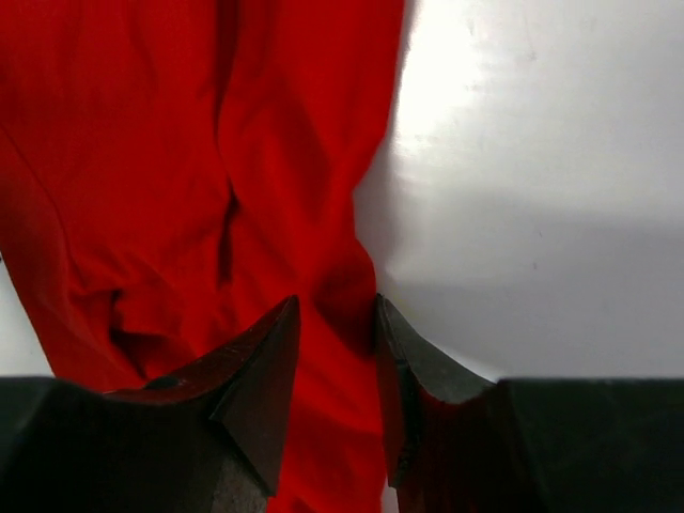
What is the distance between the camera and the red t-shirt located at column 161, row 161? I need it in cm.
16.6 centimeters.
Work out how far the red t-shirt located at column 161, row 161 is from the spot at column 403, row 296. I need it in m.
0.108 meters.
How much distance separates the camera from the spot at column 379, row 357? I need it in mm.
123 millimeters.
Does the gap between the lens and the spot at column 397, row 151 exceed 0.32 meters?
No.
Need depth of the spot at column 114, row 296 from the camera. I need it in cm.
19.9 centimeters.
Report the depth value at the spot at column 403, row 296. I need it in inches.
5.7 inches.
